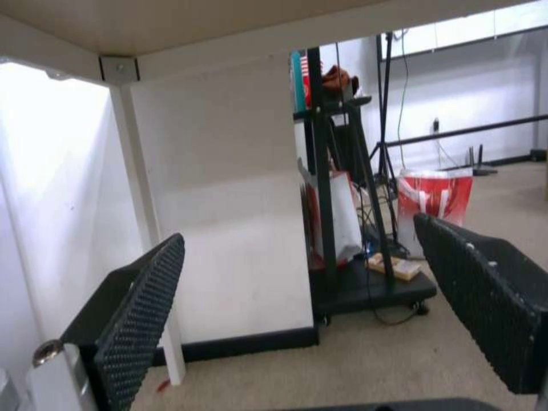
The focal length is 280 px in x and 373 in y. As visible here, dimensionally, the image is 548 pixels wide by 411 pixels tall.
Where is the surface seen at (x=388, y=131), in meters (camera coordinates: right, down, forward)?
(1.171, -0.613, 2.897)

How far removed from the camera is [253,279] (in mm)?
903

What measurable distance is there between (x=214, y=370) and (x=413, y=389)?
1.888 feet

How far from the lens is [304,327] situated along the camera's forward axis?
0.928m

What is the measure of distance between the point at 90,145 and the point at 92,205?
0.144m

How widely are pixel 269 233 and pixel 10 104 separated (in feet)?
2.805

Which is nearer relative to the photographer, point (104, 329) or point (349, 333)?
point (104, 329)

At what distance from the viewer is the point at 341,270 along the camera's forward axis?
1154 millimetres

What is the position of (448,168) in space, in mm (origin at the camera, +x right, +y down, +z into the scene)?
(1770, -326, 2856)

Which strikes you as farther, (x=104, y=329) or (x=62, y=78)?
(x=62, y=78)

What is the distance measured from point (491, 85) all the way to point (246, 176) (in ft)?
10.046

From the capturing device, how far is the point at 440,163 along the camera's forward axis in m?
2.854

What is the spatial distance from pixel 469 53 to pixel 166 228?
123.72 inches

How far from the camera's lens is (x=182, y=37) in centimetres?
62.8

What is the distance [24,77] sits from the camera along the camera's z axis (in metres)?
0.835

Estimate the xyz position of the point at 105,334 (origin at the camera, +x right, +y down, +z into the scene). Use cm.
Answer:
(-4.7, 2.5, 7.6)

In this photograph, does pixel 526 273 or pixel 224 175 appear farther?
pixel 224 175

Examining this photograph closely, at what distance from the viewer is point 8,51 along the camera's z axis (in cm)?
42.7

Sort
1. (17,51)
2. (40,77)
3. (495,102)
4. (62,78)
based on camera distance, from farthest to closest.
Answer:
1. (495,102)
2. (40,77)
3. (62,78)
4. (17,51)

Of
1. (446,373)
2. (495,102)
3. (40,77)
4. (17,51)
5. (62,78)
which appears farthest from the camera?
(495,102)

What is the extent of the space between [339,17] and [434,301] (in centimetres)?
82.4

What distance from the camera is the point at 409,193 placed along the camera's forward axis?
1304 mm

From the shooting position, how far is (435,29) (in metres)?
2.387
